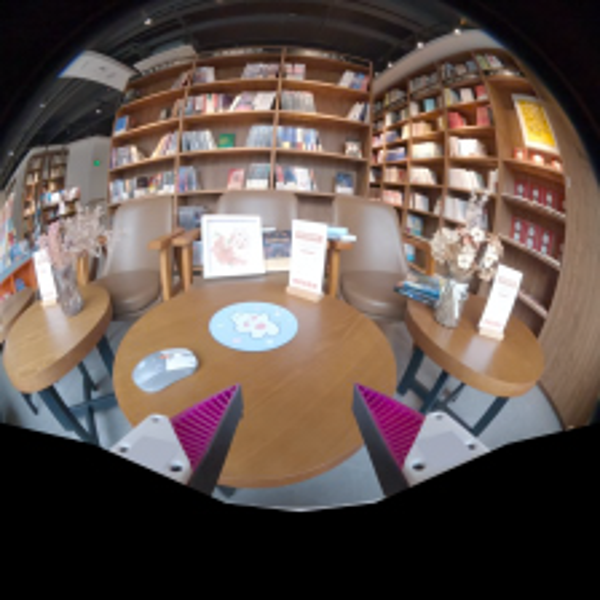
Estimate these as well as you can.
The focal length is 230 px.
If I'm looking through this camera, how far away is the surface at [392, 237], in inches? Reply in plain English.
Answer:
Roughly 50.9 inches.
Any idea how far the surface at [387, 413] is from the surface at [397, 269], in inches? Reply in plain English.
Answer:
Straight line: 52.6 inches.
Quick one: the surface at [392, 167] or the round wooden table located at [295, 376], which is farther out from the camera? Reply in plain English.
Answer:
That's the surface at [392, 167].
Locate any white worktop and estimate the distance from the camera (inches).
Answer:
I'd need a view that shows the white worktop, and this one doesn't.
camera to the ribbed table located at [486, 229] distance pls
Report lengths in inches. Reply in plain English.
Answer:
I can't spot any ribbed table.
